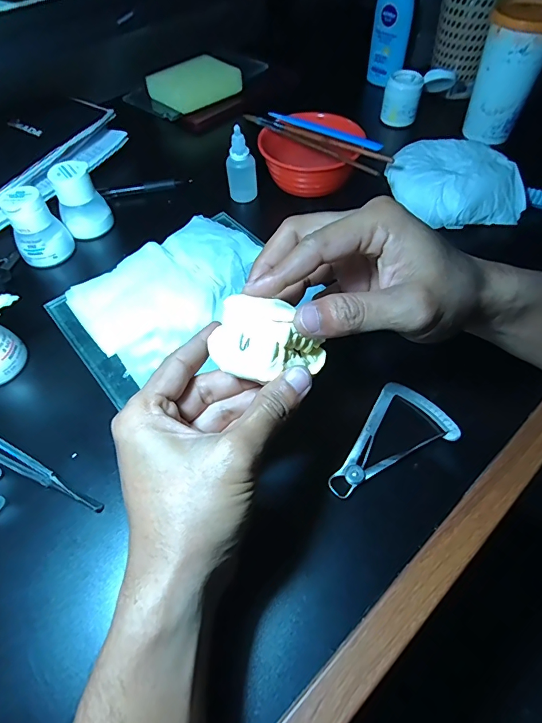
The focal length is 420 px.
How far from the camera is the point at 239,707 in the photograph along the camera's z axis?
224 mm

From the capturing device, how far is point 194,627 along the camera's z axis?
0.608 feet

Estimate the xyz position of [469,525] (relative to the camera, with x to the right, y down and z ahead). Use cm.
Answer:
(12.5, 10.3, 26.6)

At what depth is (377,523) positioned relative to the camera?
0.272 metres

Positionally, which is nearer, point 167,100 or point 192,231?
point 192,231

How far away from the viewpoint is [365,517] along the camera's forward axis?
10.74 inches

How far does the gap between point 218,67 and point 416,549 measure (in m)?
0.614

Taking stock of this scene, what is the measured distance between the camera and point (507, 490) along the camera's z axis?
0.909 feet

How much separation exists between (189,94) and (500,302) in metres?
0.501

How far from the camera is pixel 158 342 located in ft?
1.120

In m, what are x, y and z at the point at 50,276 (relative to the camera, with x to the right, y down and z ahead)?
(-0.224, -0.087, 0.430)

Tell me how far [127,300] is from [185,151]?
33.1cm

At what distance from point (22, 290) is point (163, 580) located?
0.343 m

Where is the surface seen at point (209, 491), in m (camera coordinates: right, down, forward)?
(-0.028, 0.059, 0.192)

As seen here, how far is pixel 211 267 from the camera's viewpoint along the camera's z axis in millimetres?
378

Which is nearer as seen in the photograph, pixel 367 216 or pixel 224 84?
pixel 367 216

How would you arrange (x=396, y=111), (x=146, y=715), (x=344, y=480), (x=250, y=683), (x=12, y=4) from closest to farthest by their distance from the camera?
(x=146, y=715)
(x=250, y=683)
(x=344, y=480)
(x=12, y=4)
(x=396, y=111)

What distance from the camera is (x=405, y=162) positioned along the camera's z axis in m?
0.440

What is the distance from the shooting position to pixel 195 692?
18.1cm

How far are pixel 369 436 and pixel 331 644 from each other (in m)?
0.129

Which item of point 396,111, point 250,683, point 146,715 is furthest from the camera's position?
point 396,111

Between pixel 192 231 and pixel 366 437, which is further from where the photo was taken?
pixel 192 231

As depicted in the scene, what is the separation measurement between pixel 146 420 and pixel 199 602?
0.291ft
